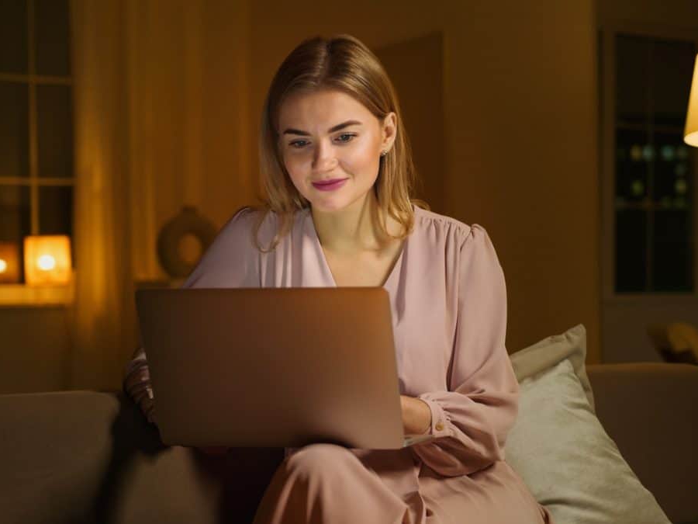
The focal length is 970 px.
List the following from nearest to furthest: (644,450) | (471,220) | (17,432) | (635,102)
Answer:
(17,432)
(644,450)
(471,220)
(635,102)

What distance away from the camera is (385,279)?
1.65 m

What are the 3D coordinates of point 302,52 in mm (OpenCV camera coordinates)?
(-75, -340, 1578)

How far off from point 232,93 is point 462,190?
1.52 metres

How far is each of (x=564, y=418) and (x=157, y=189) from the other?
356cm

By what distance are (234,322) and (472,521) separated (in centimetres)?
49

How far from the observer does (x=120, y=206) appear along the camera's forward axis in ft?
16.0

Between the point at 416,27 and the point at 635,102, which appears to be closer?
the point at 416,27

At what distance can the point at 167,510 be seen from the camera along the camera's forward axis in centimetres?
156

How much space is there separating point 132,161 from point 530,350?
333 centimetres

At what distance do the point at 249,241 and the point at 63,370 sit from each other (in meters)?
3.46

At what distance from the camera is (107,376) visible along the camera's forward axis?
479 cm

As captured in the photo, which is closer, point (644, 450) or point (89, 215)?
point (644, 450)

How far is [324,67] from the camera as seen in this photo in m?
1.56

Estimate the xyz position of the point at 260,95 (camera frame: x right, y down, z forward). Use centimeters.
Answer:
(-49, -92, 537)

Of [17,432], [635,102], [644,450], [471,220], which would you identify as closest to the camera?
[17,432]

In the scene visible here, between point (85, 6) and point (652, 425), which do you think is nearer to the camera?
point (652, 425)

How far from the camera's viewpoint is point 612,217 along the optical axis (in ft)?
19.7

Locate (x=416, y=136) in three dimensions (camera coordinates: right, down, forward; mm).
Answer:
(332, -615, 4752)

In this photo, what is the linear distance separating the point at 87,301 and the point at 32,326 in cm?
32

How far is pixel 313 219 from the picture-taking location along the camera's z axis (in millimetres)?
1699

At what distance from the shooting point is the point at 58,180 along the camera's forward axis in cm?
494

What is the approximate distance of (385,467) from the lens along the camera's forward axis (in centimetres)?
150
